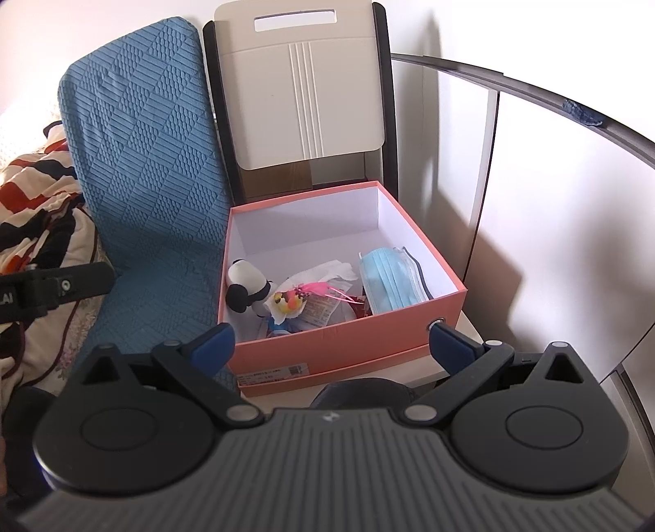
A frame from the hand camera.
**Give a pixel on the blue quilted floor-chair cushion, and its distance along the optical axis in cm.**
(138,163), 51.1 centimetres

**Find the open pink box and give the pixel.**
(348,339)

**Do you see a printed packet anywhere?**
Yes.

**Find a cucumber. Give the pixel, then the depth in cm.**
I don't see any cucumber in this image.

